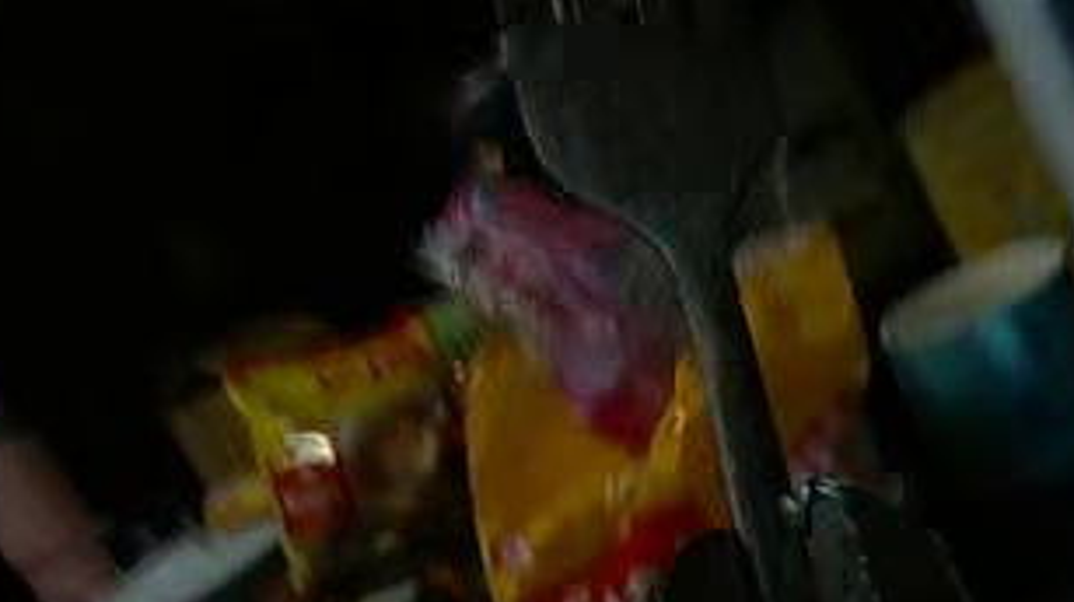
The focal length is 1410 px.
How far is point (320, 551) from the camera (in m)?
1.01
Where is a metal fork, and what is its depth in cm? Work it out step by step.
Position in the image: (648, 113)
Endpoints: (542, 157), (774, 101)
Apparent size = √((774 - 542)² + (157 - 101)²) = 239 px
Actual size ≈ 2.1 cm
Distance from the camera = focal length × actual size / apparent size = 1410 × 2.1 / 239 = 12.4 cm
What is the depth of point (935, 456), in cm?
59.0
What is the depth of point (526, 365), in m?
0.53
